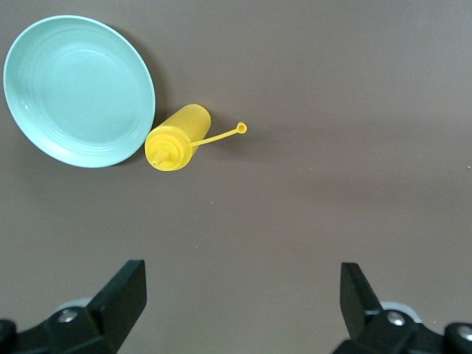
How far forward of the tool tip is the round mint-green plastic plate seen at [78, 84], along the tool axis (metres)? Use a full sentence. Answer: Counting only the direction the gripper points, the round mint-green plastic plate seen at [78, 84] is ahead of the jaw tips by 0.304 metres.
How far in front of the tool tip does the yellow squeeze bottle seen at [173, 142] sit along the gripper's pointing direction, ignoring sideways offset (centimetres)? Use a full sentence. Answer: Along the gripper's pointing direction, the yellow squeeze bottle seen at [173, 142] lies ahead of the fingertips by 16.6 centimetres.
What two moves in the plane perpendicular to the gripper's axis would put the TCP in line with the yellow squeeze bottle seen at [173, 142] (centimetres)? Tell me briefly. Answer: Go 7.9 centimetres left and 4.6 centimetres up.
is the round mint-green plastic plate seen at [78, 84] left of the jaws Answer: yep
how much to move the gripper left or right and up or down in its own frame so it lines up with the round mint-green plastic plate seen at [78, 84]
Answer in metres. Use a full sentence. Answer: It's 0.243 metres left and 0.113 metres up in the gripper's frame.
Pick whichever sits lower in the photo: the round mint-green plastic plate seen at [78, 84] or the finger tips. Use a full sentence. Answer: The finger tips are lower in the photo.
